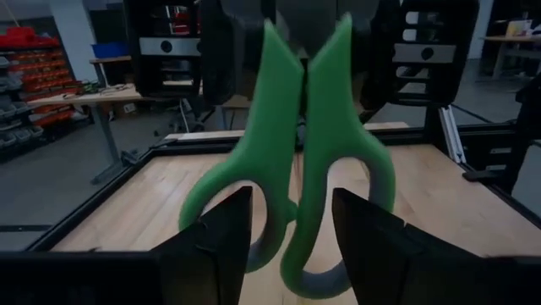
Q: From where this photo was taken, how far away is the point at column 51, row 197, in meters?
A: It's roughly 2.269 m from the lens.
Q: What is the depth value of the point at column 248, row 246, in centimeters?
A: The point at column 248, row 246 sits about 9.2 cm away.
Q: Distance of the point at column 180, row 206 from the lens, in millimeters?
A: Estimated at 502 mm.
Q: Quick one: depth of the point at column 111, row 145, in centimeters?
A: Looks like 274.7 cm.
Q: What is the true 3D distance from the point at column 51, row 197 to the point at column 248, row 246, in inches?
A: It comes to 113.0 in.
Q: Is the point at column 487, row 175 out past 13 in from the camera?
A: yes
